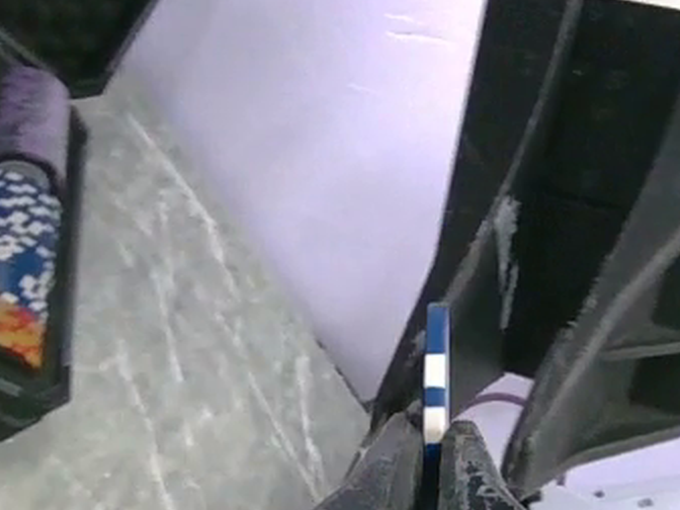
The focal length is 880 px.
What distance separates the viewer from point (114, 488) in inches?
18.24

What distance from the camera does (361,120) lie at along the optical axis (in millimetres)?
737

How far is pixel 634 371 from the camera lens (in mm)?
205

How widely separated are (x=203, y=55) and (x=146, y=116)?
0.087 m

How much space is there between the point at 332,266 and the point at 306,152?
0.100m

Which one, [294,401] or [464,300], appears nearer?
[464,300]

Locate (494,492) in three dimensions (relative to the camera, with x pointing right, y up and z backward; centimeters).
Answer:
(1.9, -2.9, -10.2)

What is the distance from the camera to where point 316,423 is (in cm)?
66.9

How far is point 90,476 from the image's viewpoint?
456mm

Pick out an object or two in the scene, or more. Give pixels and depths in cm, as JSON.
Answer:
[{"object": "blue-and-white poker chip", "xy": [436, 375], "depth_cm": 13.6}]

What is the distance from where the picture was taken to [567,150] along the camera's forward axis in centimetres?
22.0

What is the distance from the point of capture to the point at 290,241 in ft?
2.570

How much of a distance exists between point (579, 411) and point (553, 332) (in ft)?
0.197

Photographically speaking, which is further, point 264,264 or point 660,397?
point 264,264

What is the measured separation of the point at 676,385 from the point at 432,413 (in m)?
0.103

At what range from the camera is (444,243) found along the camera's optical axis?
0.190 metres

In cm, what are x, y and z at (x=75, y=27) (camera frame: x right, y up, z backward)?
(-14.7, 12.8, -53.8)

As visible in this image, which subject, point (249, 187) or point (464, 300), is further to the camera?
point (249, 187)
